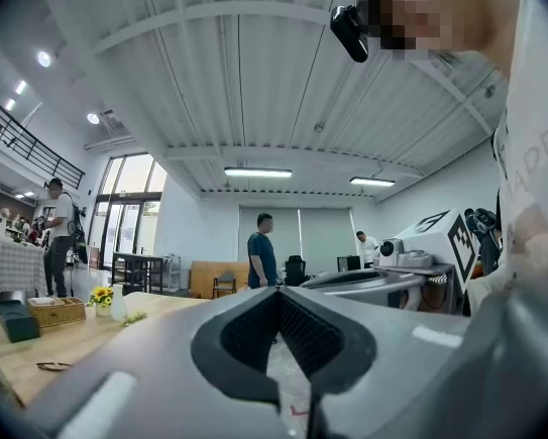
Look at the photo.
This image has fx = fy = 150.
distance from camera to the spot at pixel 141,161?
~171.0 in
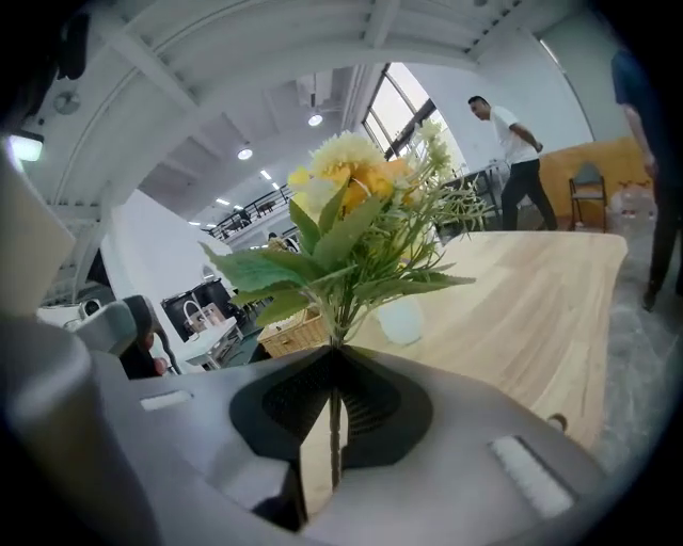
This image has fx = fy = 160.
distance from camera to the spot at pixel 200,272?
~119.7 in
